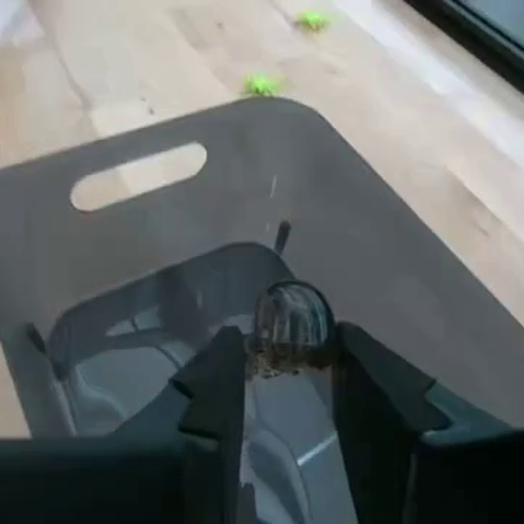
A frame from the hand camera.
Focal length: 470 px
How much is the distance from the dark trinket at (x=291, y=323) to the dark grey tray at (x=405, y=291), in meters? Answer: 0.088 m
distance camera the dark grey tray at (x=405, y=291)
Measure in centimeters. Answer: 17.2 cm
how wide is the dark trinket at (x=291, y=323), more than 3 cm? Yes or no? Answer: No
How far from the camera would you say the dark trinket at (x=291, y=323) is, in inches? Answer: 3.9 in
